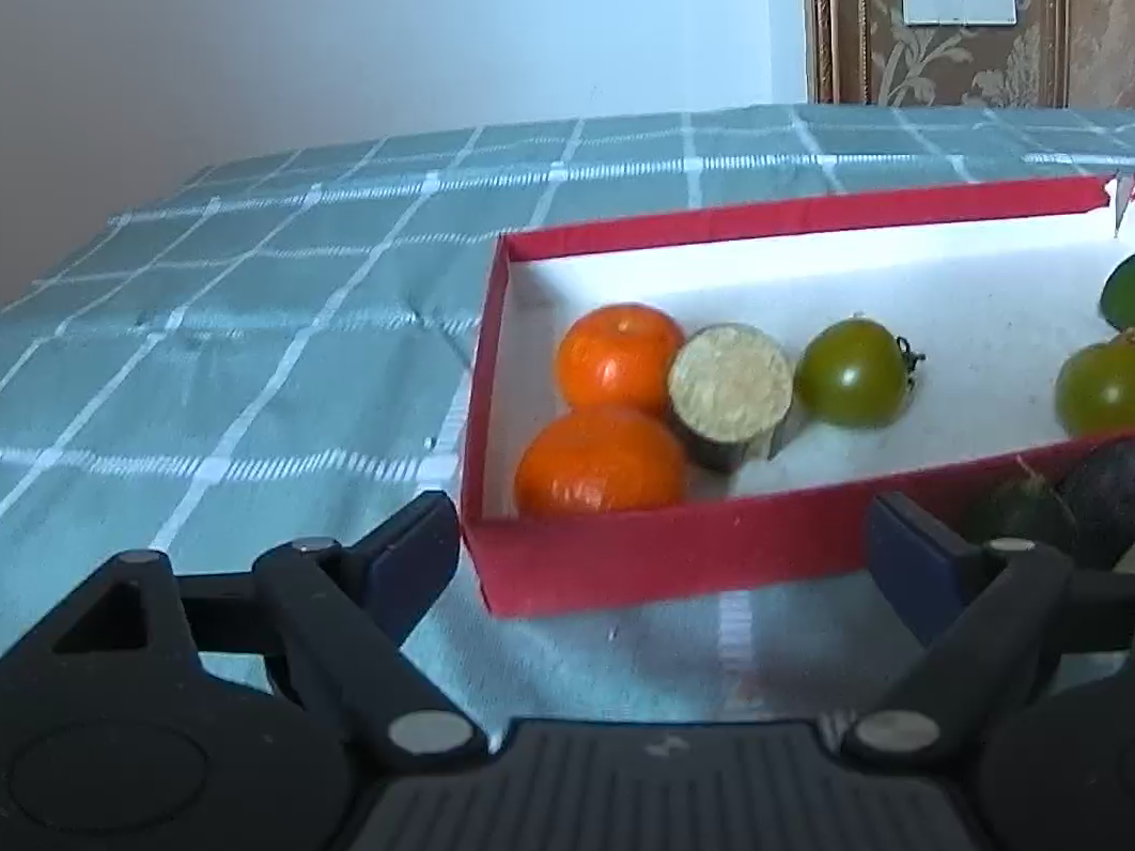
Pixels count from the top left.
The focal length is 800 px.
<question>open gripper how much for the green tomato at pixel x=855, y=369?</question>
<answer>Approx. 1.4 in.</answer>
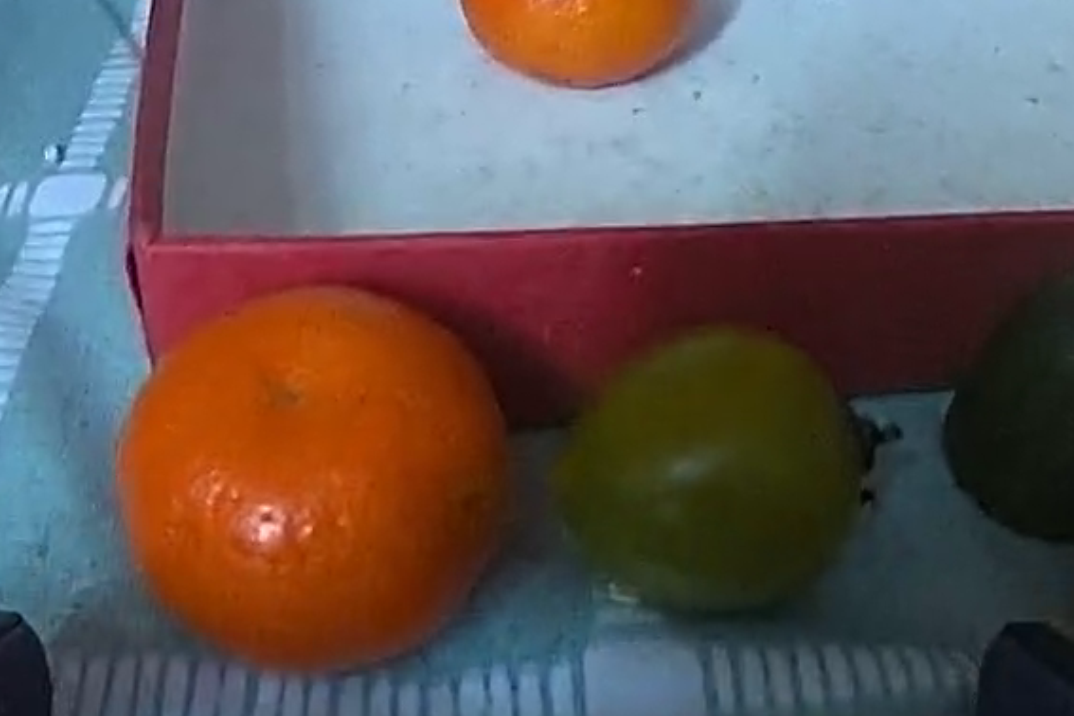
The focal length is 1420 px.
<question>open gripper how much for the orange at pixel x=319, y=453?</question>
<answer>Approx. 1.7 in.</answer>
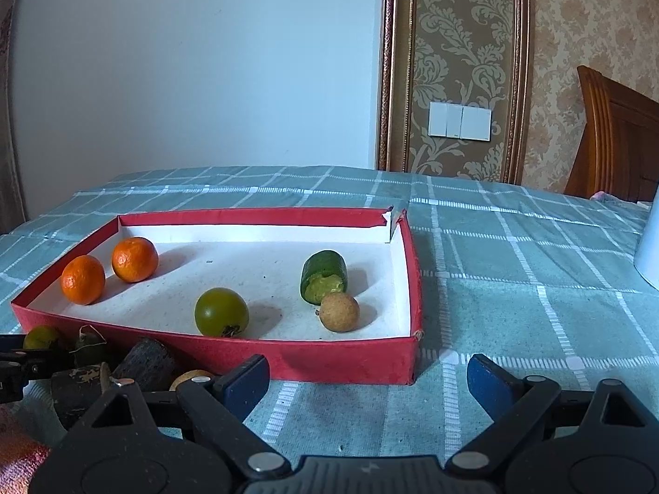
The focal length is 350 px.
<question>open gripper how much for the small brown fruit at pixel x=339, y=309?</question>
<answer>Approx. 1.0 in.</answer>
